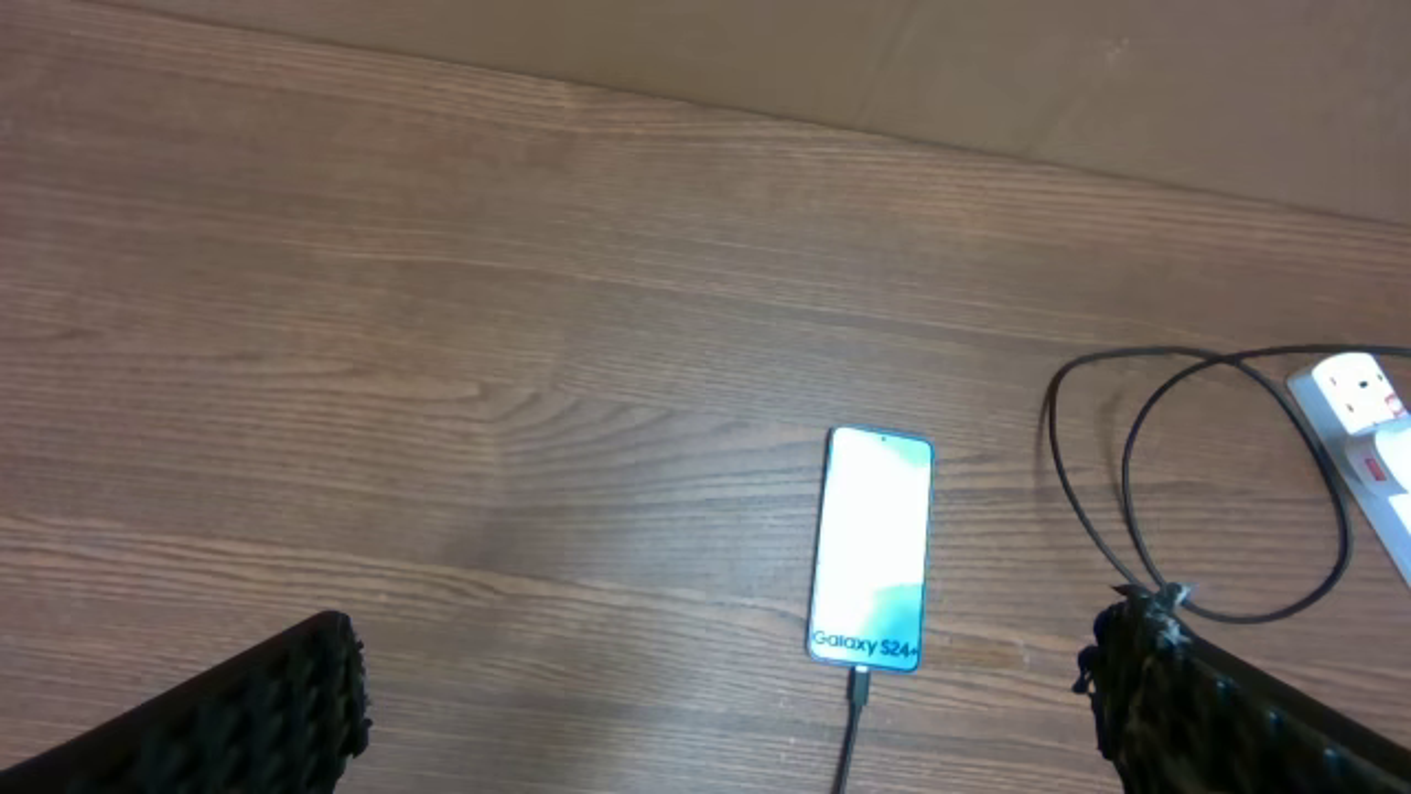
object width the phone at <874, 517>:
7.5 cm
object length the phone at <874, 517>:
15.9 cm
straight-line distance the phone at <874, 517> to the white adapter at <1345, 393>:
37.6 cm
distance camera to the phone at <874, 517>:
49.1 cm
